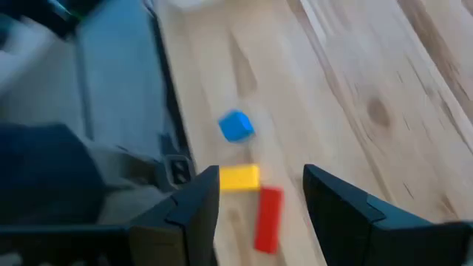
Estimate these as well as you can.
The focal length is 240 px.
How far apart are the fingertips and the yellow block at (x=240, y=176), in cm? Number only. 20.3
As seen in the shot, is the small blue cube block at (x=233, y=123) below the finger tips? no
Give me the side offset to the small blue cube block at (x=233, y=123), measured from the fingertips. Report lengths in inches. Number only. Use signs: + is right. -0.8
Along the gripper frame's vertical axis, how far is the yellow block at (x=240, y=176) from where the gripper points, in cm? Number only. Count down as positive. 10.4
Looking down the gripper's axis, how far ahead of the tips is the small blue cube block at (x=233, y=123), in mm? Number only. 194
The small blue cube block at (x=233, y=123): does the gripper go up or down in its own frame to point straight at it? down
